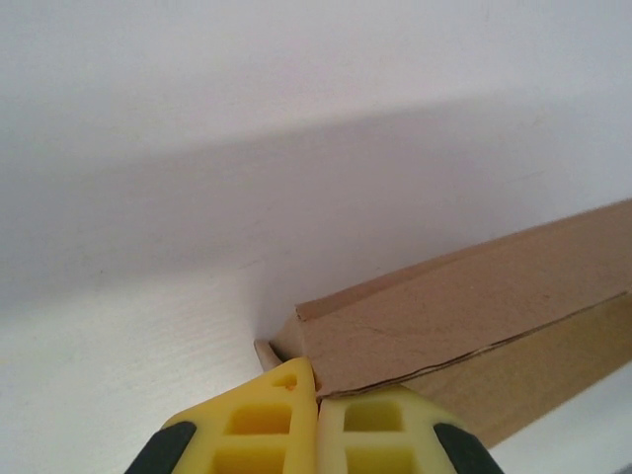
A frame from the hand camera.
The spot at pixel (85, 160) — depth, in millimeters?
about 173 mm
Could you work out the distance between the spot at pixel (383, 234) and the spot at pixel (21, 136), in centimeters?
about 17.7 cm
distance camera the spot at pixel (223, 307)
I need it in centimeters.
about 18.8 cm
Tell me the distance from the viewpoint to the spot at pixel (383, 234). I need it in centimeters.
about 21.4 cm
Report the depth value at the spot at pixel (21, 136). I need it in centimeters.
about 16.6 cm
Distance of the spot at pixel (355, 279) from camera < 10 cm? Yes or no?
no
